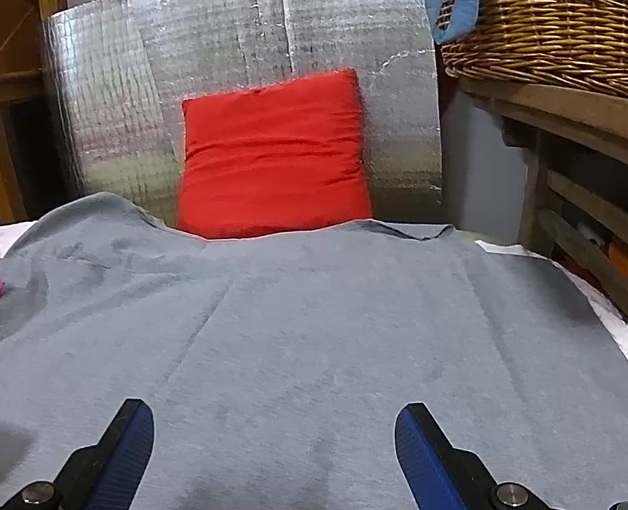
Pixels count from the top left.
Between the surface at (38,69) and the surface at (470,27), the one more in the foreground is the surface at (470,27).
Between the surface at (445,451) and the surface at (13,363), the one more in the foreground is the surface at (445,451).
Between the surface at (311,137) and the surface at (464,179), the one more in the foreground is the surface at (311,137).
